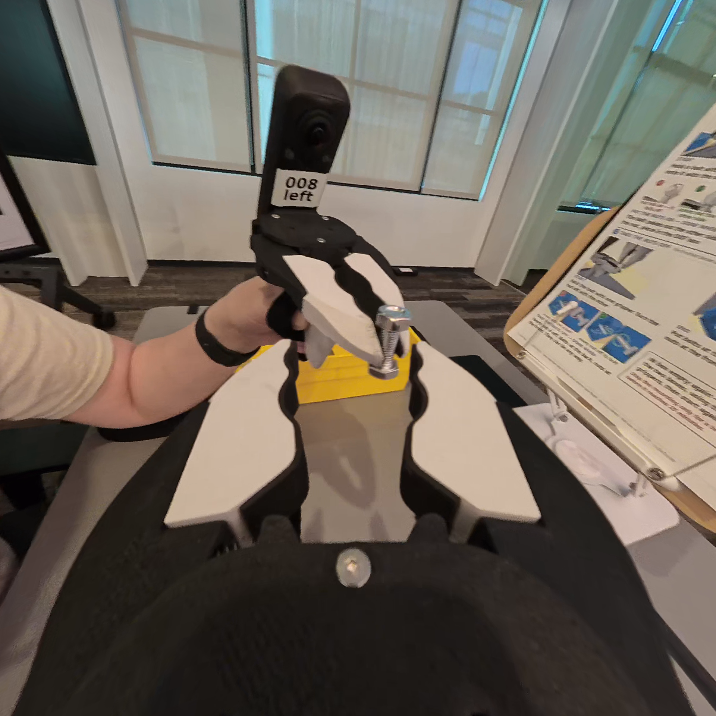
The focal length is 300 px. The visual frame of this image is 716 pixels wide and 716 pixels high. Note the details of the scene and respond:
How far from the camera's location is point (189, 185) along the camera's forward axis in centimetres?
232.1

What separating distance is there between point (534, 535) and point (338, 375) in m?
0.413

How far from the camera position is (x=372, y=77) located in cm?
233.7

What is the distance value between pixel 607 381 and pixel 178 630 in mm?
436

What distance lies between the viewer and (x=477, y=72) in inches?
99.46

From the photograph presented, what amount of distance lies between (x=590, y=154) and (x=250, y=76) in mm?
3470

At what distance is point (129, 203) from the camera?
2216 millimetres

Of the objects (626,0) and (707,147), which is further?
(626,0)

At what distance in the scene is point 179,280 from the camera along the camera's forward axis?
7.886ft

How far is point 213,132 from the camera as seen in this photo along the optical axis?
2.233 m

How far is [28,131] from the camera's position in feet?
3.086

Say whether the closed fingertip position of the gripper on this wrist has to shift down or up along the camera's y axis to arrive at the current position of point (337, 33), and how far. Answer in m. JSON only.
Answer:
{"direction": "up", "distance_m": 2.305}

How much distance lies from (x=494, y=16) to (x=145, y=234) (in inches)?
127.66

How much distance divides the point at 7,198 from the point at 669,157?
1145mm

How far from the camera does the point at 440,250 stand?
330.8 cm

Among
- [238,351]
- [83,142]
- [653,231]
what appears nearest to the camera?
[238,351]

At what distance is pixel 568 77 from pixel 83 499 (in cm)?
378.4

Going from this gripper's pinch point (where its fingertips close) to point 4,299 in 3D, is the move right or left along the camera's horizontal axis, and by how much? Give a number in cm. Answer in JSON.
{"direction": "left", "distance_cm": 31.7}

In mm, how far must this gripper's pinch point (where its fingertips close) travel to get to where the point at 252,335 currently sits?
159

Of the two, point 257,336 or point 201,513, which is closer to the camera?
point 201,513

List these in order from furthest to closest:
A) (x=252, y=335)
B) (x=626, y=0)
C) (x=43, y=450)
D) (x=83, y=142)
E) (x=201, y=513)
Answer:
(x=626, y=0) → (x=83, y=142) → (x=43, y=450) → (x=252, y=335) → (x=201, y=513)

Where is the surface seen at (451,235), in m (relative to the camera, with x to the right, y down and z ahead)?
(1.003, -1.321, 3.239)

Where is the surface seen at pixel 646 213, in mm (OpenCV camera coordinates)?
(338, -169, 352)

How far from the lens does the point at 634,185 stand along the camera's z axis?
3673 millimetres

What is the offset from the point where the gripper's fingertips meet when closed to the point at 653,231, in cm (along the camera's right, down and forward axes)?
(33.9, -13.8, 19.8)

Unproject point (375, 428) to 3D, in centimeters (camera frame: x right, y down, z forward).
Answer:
(2.8, 11.0, 47.0)

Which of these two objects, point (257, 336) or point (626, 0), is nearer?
point (257, 336)
